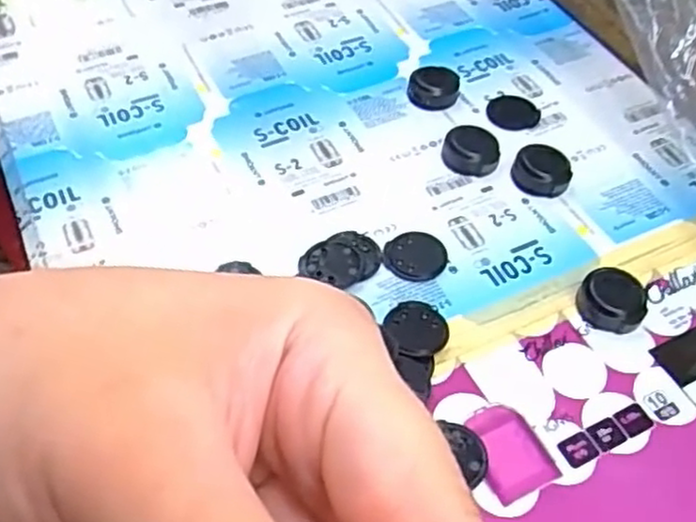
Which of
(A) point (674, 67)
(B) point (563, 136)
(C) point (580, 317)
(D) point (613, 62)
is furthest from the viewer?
(D) point (613, 62)

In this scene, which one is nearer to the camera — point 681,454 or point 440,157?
point 681,454

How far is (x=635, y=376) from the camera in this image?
31.4cm

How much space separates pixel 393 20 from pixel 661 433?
0.32m

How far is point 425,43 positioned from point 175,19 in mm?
165

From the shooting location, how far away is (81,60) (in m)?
0.45

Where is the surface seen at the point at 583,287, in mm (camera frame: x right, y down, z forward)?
(112, 13, 339)

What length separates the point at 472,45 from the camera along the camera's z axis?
1.523 feet

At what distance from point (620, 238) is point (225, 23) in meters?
0.28

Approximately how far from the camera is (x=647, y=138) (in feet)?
1.34

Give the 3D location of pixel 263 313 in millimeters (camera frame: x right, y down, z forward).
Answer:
(-12, 8, 106)

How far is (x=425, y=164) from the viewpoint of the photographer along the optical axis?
1.325ft

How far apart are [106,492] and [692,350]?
29.8 cm

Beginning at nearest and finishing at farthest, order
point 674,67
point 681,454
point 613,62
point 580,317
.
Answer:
1. point 681,454
2. point 580,317
3. point 674,67
4. point 613,62

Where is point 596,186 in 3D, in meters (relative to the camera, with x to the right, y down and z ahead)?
(0.134, -0.040, 0.385)

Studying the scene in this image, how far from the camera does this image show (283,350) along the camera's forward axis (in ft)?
0.34

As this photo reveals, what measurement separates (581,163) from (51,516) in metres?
0.36

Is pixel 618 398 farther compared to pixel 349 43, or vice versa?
pixel 349 43

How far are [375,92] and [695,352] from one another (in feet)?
0.75

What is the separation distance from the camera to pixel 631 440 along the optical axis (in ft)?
0.96

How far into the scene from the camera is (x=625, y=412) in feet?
1.00

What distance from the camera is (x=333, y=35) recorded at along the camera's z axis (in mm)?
471

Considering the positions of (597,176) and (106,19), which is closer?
(597,176)
